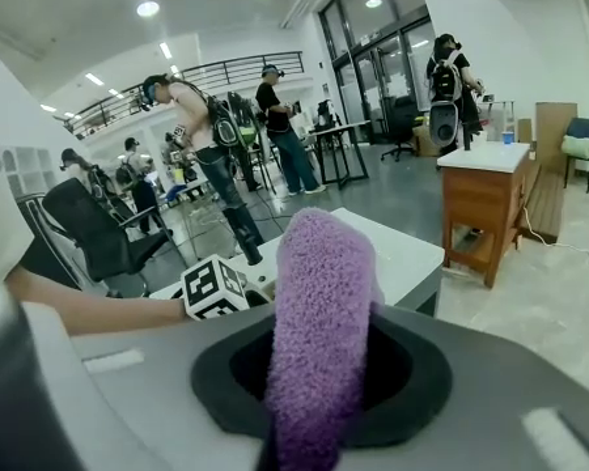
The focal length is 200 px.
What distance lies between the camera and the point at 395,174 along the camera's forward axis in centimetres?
239.1

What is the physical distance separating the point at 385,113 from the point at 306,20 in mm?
4081

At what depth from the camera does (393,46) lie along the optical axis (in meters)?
2.777

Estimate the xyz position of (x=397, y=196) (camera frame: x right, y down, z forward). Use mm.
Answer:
(1062, -383, 1854)

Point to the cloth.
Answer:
[322,330]

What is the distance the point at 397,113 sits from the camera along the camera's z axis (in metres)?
2.843

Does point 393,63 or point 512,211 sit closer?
point 512,211

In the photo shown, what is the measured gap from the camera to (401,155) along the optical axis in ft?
10.305

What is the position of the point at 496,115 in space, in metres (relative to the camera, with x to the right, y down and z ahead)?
(2.632, -1.496, 1.488)

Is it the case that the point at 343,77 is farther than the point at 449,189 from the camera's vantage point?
Yes

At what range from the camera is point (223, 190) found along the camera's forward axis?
1.420m

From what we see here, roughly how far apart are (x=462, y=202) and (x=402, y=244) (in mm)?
797

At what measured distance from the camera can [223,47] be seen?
14.318ft

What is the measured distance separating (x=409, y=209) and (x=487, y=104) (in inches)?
83.67

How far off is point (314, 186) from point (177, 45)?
652.4cm

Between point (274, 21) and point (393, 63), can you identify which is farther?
point (274, 21)

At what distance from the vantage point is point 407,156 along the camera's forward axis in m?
2.931

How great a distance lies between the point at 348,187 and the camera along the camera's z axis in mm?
2434
